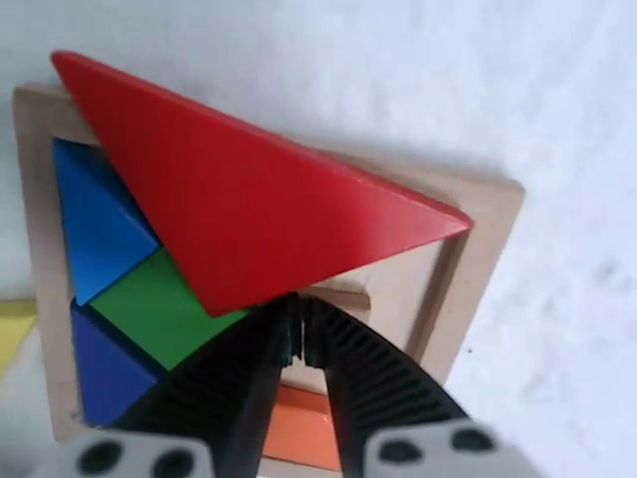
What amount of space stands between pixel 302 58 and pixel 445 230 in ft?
0.161

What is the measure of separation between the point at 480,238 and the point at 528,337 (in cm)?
4.1

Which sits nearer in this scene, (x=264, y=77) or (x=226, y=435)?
(x=226, y=435)

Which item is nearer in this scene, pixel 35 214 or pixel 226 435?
pixel 226 435

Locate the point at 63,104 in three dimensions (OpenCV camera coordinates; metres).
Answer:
(-0.059, -0.030, 0.099)

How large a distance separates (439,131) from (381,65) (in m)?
0.020

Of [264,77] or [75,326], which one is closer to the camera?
[264,77]

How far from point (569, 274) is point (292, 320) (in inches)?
2.96

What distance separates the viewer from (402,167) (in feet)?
0.339

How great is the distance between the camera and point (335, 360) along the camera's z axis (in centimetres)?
9.8

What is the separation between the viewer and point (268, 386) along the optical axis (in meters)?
0.101

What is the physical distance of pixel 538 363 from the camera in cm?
13.6

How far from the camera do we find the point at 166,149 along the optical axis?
0.324ft

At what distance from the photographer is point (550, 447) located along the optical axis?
0.501 feet

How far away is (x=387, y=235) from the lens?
100 mm

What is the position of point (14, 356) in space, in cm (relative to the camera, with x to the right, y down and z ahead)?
(-9.6, 3.6, 13.7)

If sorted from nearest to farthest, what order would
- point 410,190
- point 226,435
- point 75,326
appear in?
point 226,435, point 410,190, point 75,326

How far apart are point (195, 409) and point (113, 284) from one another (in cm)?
5.1

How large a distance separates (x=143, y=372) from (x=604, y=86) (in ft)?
0.464

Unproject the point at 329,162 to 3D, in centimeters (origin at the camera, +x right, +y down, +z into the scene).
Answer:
(0.0, -1.6, 9.6)

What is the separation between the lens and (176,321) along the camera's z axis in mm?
123

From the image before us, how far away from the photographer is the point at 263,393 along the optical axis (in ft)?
0.317

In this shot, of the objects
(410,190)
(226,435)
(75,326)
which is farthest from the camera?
(75,326)
